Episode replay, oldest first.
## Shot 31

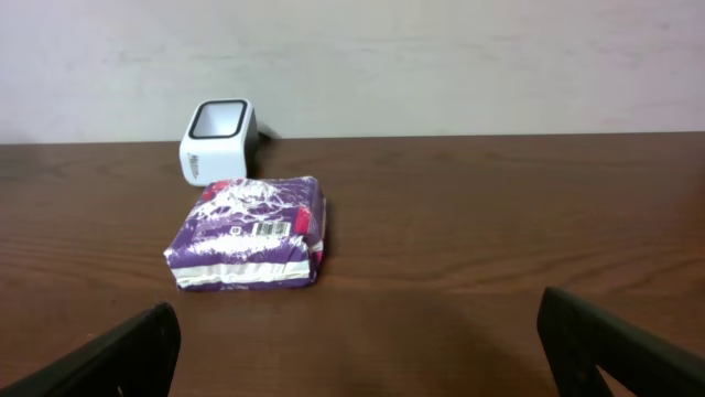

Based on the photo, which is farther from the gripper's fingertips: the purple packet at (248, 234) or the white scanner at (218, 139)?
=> white scanner
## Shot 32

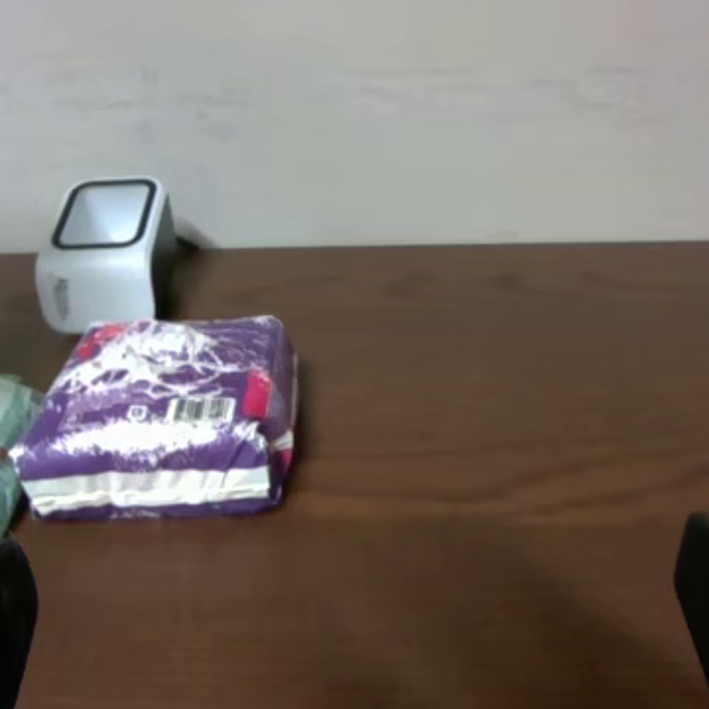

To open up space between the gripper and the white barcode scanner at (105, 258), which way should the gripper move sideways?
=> right
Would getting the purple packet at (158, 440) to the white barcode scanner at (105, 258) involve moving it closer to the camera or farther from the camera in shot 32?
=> farther
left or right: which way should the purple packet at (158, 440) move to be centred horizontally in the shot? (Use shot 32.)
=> right
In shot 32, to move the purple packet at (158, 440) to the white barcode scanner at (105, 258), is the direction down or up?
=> up
